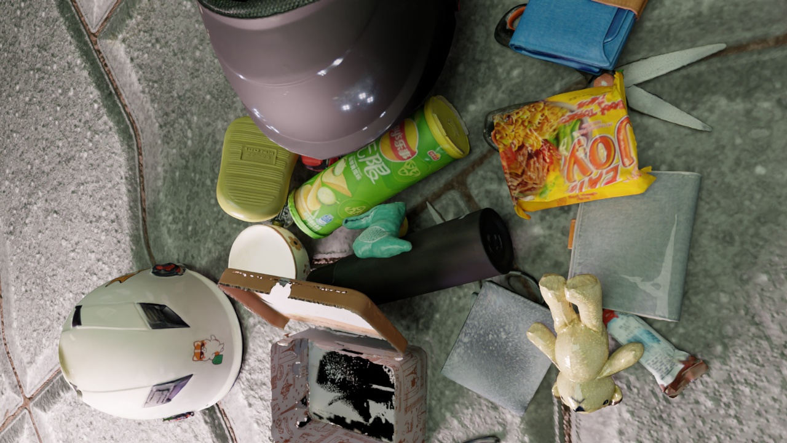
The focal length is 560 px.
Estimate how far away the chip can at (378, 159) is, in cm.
63.3
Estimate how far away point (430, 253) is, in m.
0.573
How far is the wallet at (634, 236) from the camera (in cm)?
51.5
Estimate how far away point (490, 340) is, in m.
0.568
